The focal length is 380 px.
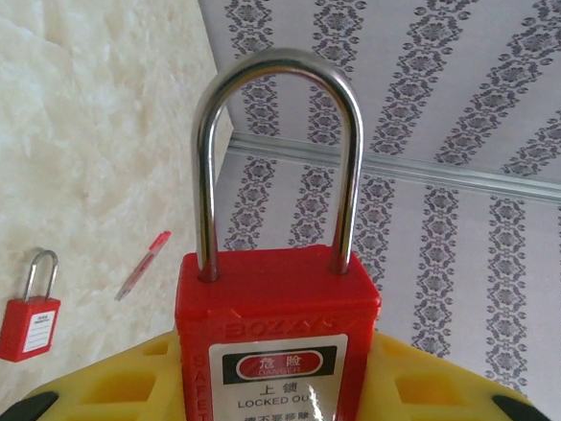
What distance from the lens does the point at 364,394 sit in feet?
0.244

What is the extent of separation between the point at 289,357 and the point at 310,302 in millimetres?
13

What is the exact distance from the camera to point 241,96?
744 millimetres

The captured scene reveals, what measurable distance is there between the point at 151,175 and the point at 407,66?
1.389 feet

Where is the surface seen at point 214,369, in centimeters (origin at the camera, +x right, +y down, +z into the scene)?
(-1.3, 3.0, 7.1)

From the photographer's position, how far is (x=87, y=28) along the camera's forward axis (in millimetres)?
325

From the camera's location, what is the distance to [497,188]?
2.645 feet

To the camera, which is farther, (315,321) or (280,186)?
(280,186)

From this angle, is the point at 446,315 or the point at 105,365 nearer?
the point at 105,365

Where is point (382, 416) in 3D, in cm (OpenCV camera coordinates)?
(1.6, 3.2, 5.9)

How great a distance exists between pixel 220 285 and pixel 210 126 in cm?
3.0

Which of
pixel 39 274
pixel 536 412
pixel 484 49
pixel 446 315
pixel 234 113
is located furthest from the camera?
pixel 234 113

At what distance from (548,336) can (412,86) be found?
20.71 inches

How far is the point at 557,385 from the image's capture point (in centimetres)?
67.7

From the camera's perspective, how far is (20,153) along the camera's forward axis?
0.276 metres

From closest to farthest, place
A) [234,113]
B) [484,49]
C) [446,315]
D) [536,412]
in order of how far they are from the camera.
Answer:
[536,412], [484,49], [446,315], [234,113]

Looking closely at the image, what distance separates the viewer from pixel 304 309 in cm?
6.9

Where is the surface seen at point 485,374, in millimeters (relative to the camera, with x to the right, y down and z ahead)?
(375, 299, 689)

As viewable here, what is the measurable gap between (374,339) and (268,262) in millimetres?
28

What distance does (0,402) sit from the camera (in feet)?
0.975

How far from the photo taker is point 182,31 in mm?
509

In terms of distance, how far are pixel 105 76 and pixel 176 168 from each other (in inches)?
8.74

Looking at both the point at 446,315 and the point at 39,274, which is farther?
the point at 446,315
